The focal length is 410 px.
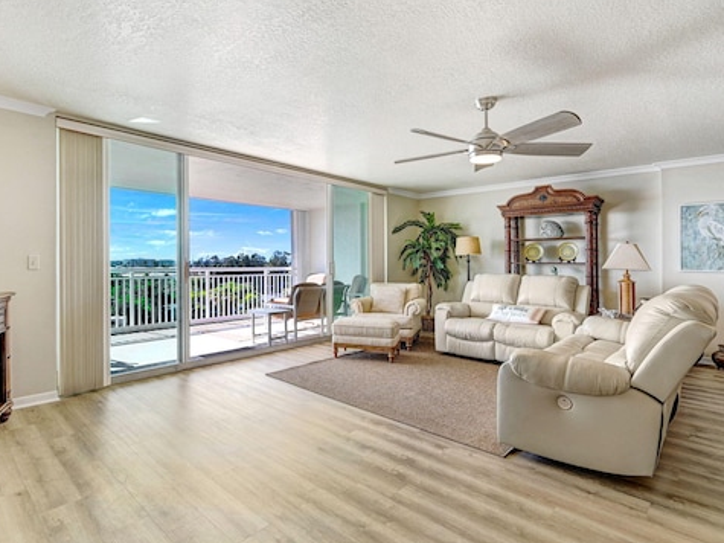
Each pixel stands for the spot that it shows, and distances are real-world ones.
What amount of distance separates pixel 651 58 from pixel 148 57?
301cm

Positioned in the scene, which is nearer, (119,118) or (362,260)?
(119,118)

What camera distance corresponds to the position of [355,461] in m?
2.37

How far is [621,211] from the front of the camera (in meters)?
5.72

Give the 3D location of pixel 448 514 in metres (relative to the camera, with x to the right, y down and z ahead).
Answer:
(0.38, 1.11, 1.91)

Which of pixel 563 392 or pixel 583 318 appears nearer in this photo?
pixel 563 392

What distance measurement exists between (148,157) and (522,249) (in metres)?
5.15

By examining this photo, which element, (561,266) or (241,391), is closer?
(241,391)

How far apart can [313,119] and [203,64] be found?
3.85 ft

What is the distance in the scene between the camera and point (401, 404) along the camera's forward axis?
3.31 m

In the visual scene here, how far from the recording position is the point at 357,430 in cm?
280

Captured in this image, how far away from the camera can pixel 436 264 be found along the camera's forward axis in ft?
22.5

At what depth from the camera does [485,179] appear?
6.20 m

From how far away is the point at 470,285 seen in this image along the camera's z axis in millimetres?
5962

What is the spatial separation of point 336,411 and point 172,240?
244cm

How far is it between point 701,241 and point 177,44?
570 centimetres

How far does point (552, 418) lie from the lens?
2.43m

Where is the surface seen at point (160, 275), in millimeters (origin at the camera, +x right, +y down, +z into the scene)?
(-2154, 42, 4105)

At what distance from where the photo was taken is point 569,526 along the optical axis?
1887 millimetres

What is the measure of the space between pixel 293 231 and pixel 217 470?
7193mm

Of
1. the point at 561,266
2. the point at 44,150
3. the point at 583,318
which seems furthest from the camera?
the point at 561,266

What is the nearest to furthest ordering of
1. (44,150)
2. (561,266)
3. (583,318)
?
(44,150), (583,318), (561,266)

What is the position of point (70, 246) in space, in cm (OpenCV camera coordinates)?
(-251, -21, 323)
